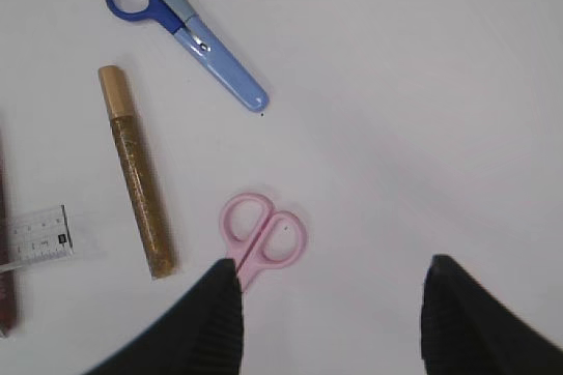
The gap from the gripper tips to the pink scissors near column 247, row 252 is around one hundred ninety millimetres.
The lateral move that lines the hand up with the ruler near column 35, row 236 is one hundred sixty-six millimetres to the left.
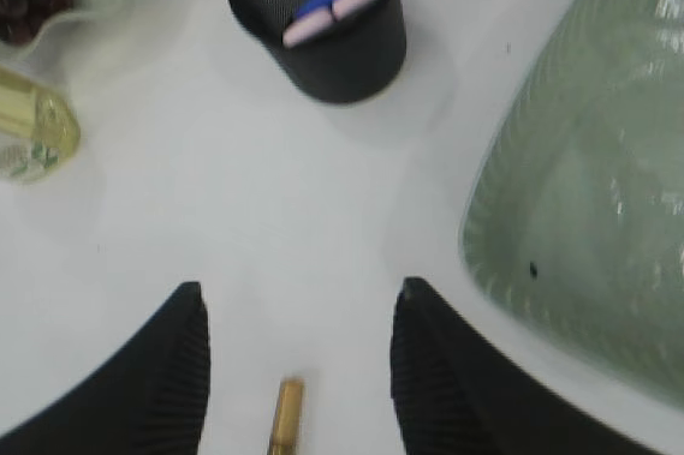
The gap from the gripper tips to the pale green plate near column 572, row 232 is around two hundred fifty-one millimetres.
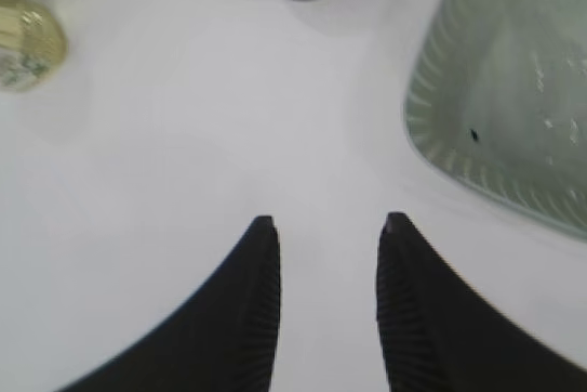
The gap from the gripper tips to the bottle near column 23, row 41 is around three hundred fifteen millimetres.
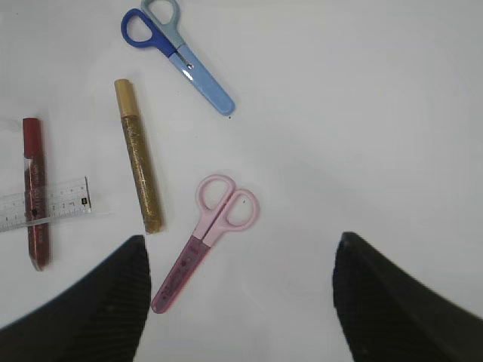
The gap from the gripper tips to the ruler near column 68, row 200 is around two hundred twenty-six millimetres.
